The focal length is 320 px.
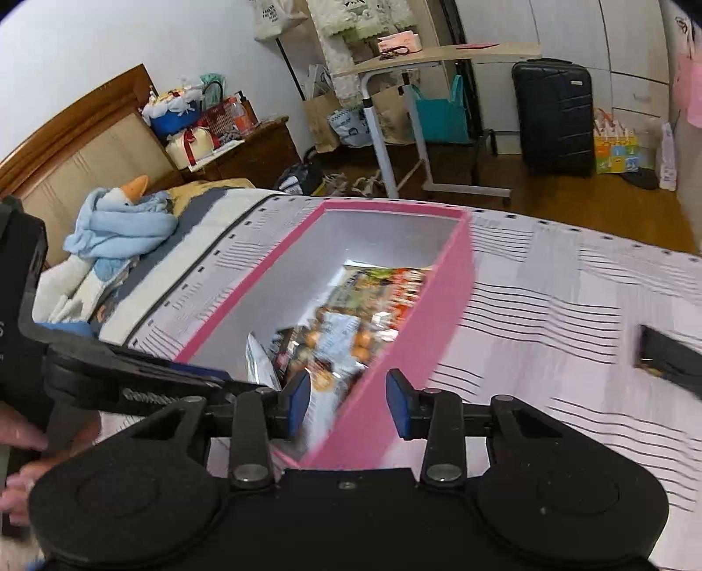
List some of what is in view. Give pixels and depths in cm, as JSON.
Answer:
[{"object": "bedcover", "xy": [570, 308], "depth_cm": 31.0}, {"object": "black suitcase", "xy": [554, 114], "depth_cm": 100.6}, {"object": "blue scarf", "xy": [127, 220], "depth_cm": 76.9}, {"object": "rolling table", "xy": [438, 62], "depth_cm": 65.5}]

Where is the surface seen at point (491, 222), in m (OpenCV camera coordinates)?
(0.230, -0.129, 0.467)

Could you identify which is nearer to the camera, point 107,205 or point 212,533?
point 212,533

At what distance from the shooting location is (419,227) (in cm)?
37.1

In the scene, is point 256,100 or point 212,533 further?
point 256,100

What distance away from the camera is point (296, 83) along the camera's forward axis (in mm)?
1615

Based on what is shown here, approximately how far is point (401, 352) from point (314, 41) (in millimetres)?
2038

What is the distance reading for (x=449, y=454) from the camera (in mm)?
64

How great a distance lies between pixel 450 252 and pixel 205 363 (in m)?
0.284

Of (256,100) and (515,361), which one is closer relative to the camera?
(515,361)

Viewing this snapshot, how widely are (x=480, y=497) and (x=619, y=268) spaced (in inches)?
17.13

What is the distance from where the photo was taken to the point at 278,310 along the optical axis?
41.9 centimetres

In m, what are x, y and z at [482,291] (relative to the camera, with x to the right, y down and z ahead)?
(0.168, -0.015, 0.376)

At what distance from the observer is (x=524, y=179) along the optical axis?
1.273m

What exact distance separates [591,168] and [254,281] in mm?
1567

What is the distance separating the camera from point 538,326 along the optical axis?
31.3cm

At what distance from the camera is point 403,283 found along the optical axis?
0.364m

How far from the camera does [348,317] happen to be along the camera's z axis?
32.4cm
